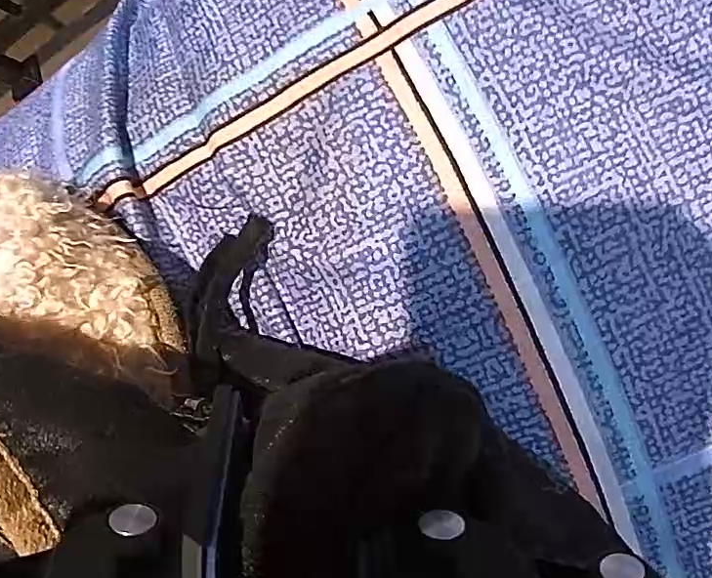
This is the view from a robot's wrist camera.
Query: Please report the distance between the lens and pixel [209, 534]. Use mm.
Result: I'd estimate 76 mm.
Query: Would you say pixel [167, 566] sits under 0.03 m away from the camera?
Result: Nope.
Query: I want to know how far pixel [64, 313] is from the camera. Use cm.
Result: It's about 15.5 cm away.
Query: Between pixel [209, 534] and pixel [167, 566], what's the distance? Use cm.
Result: Around 0.8 cm.
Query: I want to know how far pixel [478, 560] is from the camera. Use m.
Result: About 0.072 m from the camera.
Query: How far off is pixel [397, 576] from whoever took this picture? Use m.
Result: The camera is 0.076 m from pixel [397, 576].
